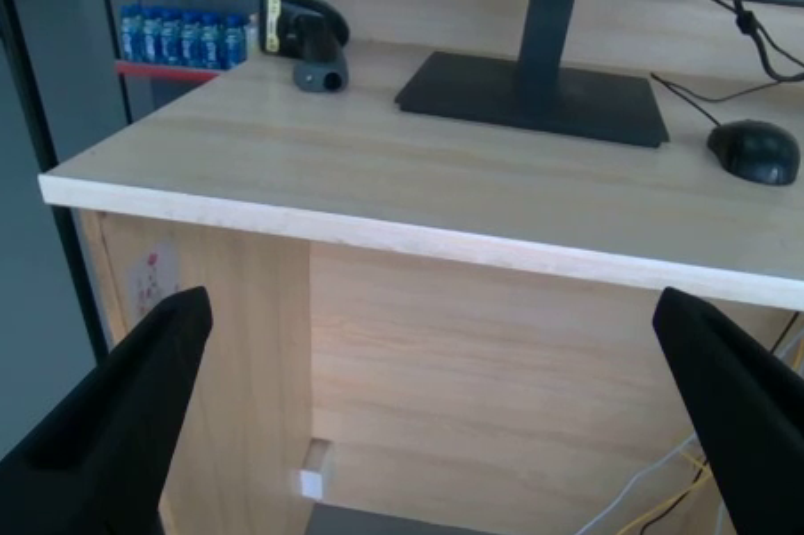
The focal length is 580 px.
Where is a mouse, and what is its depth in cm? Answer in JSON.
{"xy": [753, 146], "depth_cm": 41.8}
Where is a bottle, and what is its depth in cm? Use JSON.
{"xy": [210, 31], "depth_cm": 132.3}
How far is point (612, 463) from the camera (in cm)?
103.3
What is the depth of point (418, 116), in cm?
47.4
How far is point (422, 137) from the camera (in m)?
0.430
